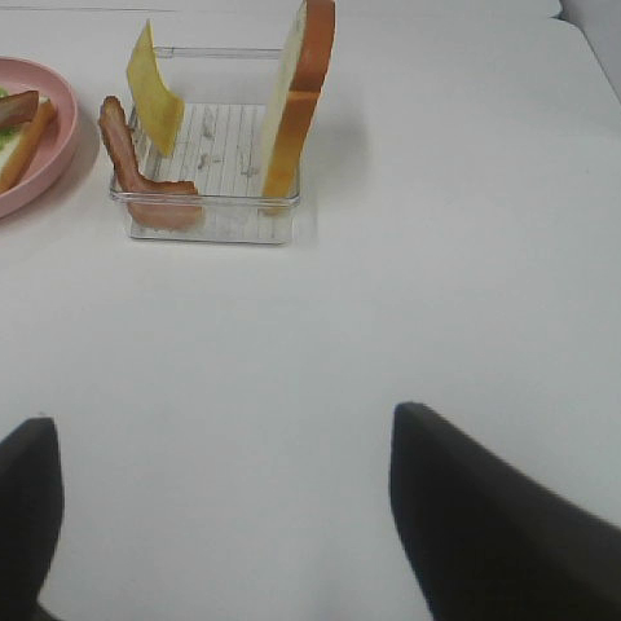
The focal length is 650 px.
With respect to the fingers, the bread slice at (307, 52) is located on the right.
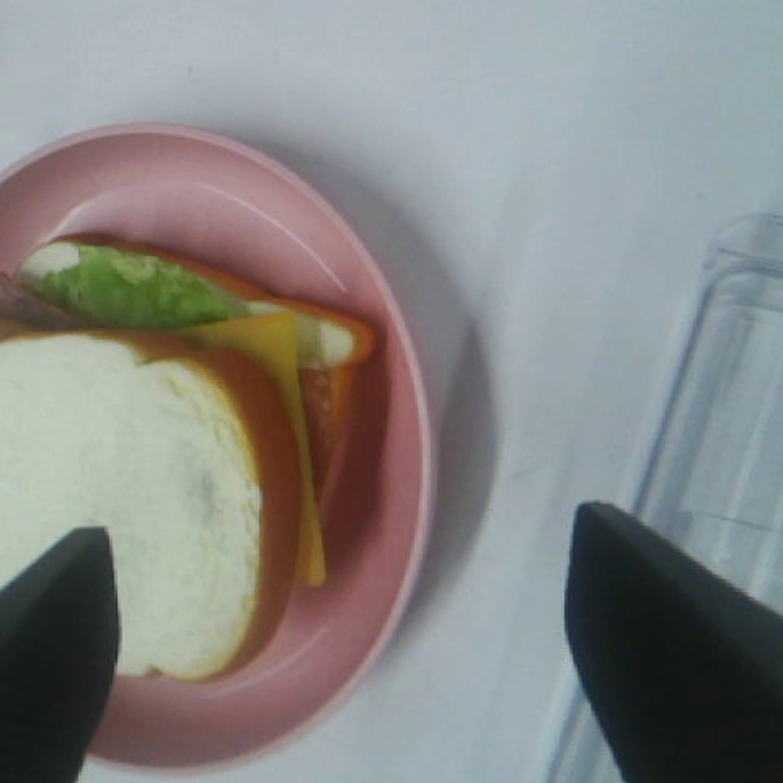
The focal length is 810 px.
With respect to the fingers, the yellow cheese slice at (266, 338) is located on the left.
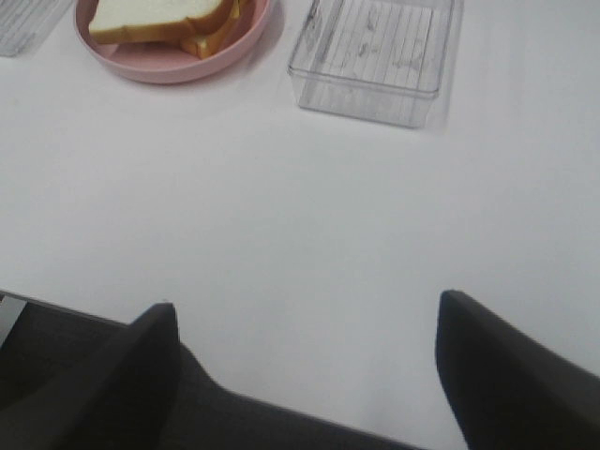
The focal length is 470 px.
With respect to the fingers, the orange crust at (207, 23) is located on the left.
